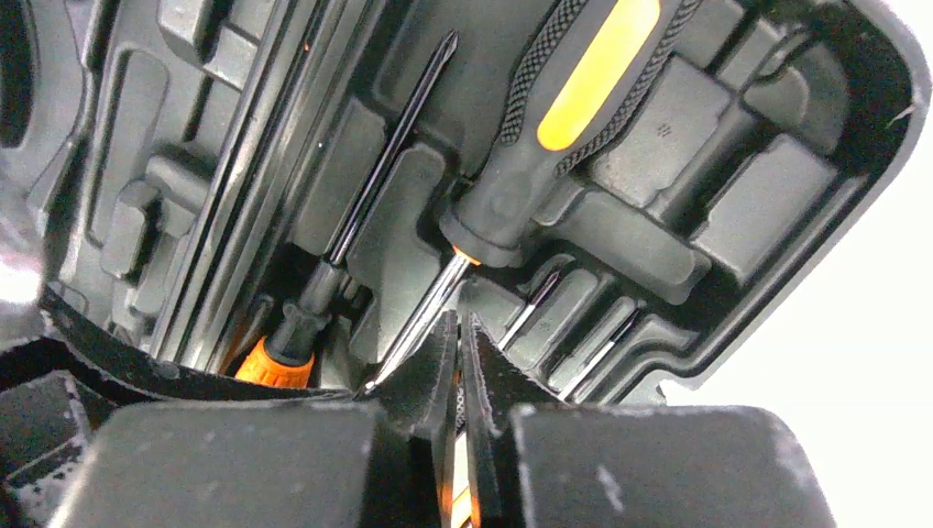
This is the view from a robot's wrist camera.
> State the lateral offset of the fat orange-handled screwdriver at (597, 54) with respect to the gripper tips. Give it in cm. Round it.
Right by 3 cm.
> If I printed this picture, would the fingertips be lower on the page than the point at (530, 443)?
No.
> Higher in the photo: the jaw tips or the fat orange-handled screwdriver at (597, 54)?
The fat orange-handled screwdriver at (597, 54).
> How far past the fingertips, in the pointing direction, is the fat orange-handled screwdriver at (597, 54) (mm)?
~34 mm.
